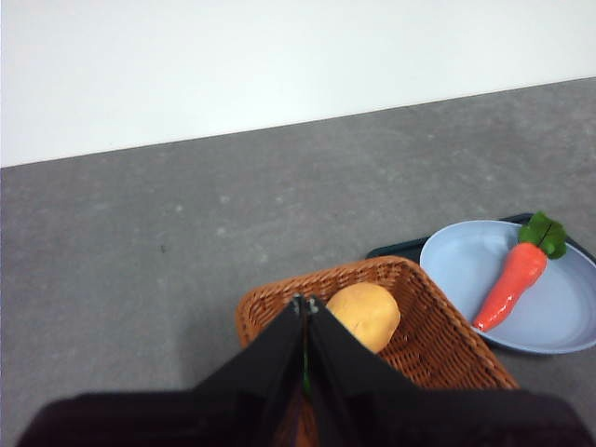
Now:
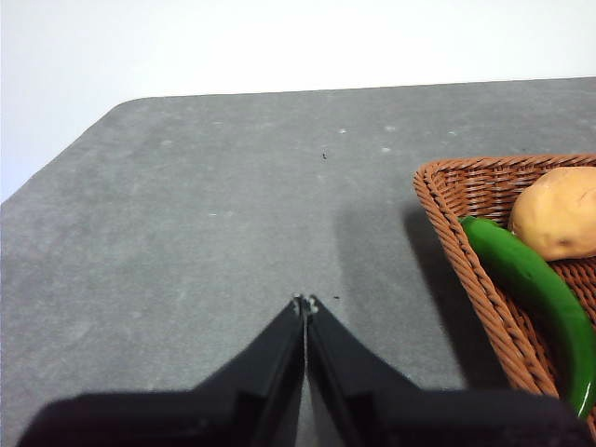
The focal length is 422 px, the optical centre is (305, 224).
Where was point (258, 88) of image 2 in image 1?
[84, 150]
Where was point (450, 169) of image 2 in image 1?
[267, 296]
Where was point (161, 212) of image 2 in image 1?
out of view
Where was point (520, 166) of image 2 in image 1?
[320, 281]
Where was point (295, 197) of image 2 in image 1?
[137, 315]
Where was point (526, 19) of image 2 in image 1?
[333, 66]
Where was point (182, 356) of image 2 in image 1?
out of view
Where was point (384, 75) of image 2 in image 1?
[215, 125]
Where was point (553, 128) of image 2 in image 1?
[359, 184]
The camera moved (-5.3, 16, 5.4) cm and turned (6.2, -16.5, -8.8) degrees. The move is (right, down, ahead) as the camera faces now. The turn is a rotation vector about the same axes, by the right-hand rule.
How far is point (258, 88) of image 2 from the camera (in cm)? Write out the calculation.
In image 1: (84, 150)
Lens distortion: small
With the camera's turn undone = (84, 150) rotated by (-6.2, 16.5, 8.8) degrees = (232, 181)
Shift in y = 181 - 88 = 93 px
Pixels from centre = 181 - 224 = -43 px
Depth = (focal length · move down - pixels from centre · move ahead) / shift = (422 · 16 - (-43) · 5.4) / 93 = (6752 - (-232.2)) / 93 = 6984.2 / 93 = 75.1 cm
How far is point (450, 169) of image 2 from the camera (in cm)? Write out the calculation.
In image 1: (267, 296)
Lens distortion: small
With the camera's turn undone = (267, 296) rotated by (-6.2, 16.5, 8.8) degrees = (375, 348)
Shift in y = 348 - 169 = 179 px
Pixels from centre = 348 - 224 = 124 px
Depth = (focal length · move down - pixels from centre · move ahead) / shift = (422 · 16 - 124 · 5.4) / 179 = (6752 - 669.6) / 179 = 6082.4 / 179 = 34.0 cm
